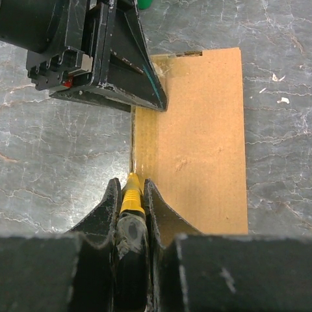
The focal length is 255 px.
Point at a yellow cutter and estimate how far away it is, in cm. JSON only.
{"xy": [131, 207], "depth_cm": 10.1}
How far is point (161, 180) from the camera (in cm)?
21.3
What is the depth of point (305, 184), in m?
0.24
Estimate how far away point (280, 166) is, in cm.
24.2
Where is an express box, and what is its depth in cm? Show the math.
Location: (204, 143)
Endpoints: (134, 143), (244, 140)
Size in pixels = sqrt((244 - 134)**2 + (143 - 140)**2) = 110 px
True size ~ 9.1 cm
Distance from the camera = focal length * true size / size in pixels = 255 * 9.1 / 110 = 21.1 cm
